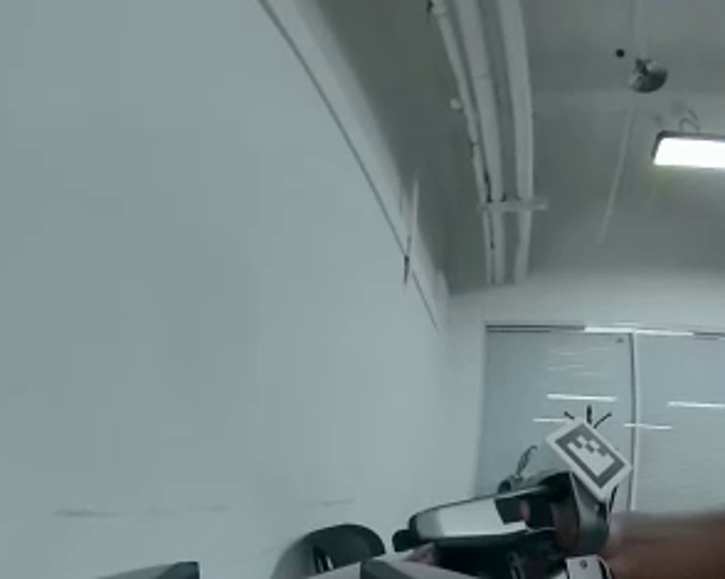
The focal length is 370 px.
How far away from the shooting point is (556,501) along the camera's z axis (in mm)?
241

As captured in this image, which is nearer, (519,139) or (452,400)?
(519,139)

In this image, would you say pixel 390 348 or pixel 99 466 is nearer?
pixel 99 466

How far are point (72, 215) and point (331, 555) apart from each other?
0.855m

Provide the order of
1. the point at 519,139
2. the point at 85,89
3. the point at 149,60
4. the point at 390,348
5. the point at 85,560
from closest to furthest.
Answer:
the point at 85,560 < the point at 85,89 < the point at 149,60 < the point at 390,348 < the point at 519,139

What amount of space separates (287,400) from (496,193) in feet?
6.293

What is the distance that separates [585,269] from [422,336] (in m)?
1.739

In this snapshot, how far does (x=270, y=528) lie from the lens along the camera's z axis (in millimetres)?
655

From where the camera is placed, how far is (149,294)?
0.460 meters

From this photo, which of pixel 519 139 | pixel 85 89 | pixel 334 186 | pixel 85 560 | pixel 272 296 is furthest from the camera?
pixel 519 139

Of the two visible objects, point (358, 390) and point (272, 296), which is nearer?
point (272, 296)

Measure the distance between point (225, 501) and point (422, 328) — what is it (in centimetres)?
171.4

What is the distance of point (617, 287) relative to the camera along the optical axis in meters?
2.844

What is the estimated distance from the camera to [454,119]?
9.232 ft

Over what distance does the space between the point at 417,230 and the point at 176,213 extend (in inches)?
69.73

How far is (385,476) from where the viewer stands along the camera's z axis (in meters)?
1.415

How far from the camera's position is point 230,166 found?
0.663 metres

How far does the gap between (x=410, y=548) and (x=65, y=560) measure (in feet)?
1.306

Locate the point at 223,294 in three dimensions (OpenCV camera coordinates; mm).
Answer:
(-235, 2, 611)

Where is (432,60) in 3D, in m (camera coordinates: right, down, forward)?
(0.495, -1.512, 2.428)

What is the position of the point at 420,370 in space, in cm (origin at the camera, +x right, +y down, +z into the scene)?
(32.8, 44.0, 205.1)

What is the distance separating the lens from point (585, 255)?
9.944ft

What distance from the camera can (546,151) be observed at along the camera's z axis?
9.664 feet
